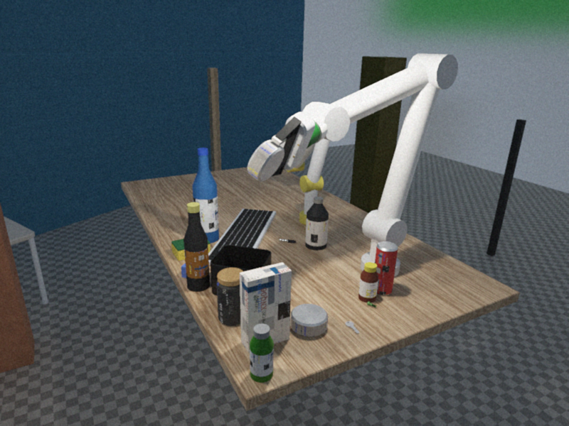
In this picture, how far from the camera is the bottle near (196, 251)? Tell me briefly.
Somewhere near 103.9cm.
What's the z-distance of the can near (265, 160) from the camera? Tell me briefly.
82.2cm.
Camera-wise, pixel (169, 310) or the jar near (229, 296), which is closer? Tell me briefly.
The jar near (229, 296) is nearer.
